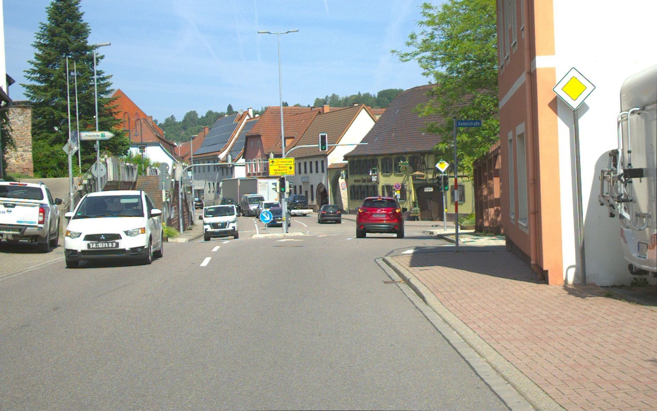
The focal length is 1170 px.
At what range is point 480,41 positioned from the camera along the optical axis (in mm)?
40951

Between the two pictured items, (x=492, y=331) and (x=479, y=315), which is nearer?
(x=492, y=331)

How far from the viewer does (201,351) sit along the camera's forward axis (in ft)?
36.2

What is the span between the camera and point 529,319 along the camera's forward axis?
13.1 m

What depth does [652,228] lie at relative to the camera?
13233 millimetres

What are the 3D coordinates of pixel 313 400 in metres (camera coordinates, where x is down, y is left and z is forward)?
(1.41, 0.09, 8.38)

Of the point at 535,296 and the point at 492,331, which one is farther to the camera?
the point at 535,296

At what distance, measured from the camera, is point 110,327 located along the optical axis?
12.9 meters

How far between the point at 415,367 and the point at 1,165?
44992mm

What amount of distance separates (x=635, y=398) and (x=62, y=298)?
10.6 metres

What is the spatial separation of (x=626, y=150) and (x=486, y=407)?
6.71 m

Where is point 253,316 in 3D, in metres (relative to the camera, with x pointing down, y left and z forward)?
(1.36, 0.88, 14.00)

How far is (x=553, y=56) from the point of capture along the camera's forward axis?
15.8 metres

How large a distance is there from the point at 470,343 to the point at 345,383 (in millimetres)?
2643

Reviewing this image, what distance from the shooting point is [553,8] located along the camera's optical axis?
15.8 metres

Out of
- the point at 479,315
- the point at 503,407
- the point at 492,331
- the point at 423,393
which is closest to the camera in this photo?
the point at 503,407

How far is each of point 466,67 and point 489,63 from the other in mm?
2094

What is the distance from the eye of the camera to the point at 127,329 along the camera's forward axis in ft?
41.7

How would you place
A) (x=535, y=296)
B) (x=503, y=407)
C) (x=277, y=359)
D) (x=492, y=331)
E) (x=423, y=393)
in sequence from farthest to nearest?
(x=535, y=296), (x=492, y=331), (x=277, y=359), (x=423, y=393), (x=503, y=407)

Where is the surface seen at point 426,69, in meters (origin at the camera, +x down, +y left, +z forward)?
(-4.71, -3.60, 42.05)

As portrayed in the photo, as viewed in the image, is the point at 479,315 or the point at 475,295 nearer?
the point at 479,315

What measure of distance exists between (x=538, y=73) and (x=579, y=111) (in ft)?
3.32

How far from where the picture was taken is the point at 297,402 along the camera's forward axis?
8.38 m
